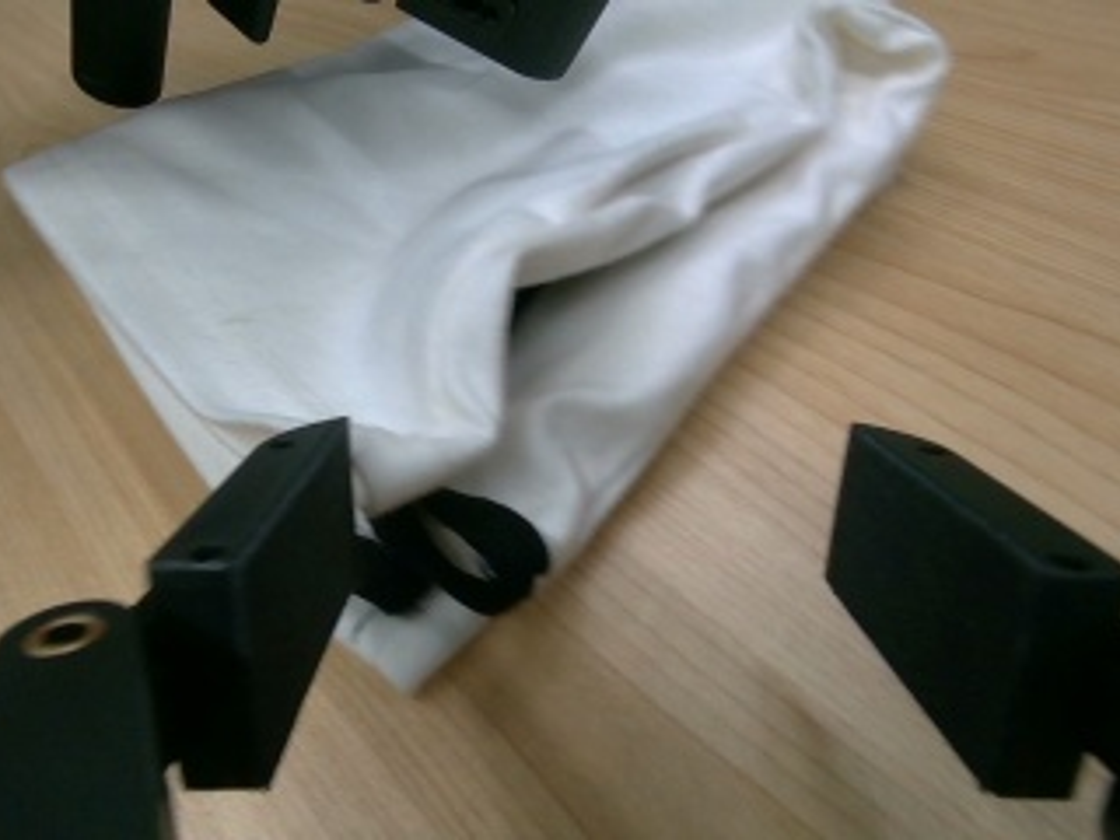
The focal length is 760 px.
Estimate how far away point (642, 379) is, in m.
0.14
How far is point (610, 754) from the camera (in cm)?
11.5
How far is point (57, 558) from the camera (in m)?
0.15
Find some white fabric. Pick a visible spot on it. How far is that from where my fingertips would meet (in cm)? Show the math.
Where the fingertips would meet: pixel (583, 463), depth: about 11.2 cm
White fabric: pixel (299, 229), depth: about 18.4 cm
Forward = object depth - fingertip depth = 18.4 - 11.2 = 7.2 cm
Right of the fingertips: about -6.3 cm
Down from the fingertips: about -5.2 cm
Distance = sqrt(forward^2 + right^2 + down^2) = sqrt(7.2^2 + (-6.3)^2 + (-5.2)^2) = 10.9 cm
